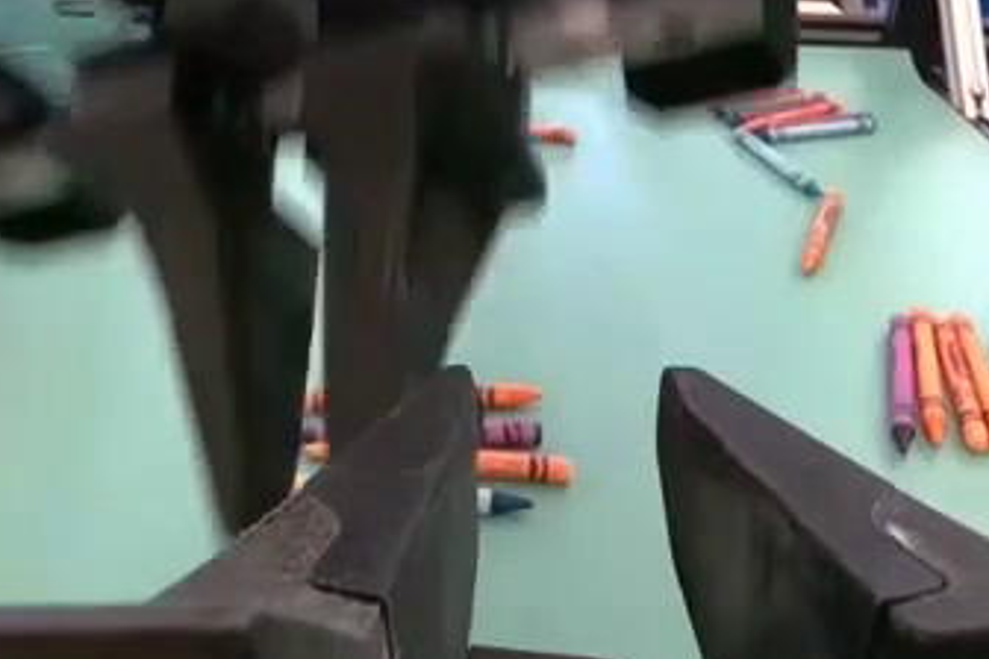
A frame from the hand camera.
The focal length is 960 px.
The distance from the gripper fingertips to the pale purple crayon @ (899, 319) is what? ~36.1cm
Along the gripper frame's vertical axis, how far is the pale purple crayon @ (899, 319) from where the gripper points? down 11.8cm
